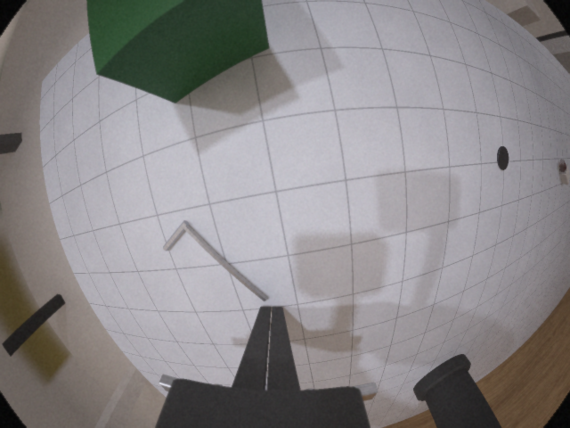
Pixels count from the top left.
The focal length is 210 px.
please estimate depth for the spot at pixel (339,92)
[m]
0.091 m
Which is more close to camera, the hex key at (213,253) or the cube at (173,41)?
The cube
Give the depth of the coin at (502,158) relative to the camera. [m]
0.094 m
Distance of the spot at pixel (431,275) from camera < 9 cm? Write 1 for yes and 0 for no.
0
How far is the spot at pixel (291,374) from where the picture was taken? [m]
0.074 m
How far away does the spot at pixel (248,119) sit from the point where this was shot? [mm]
95 mm
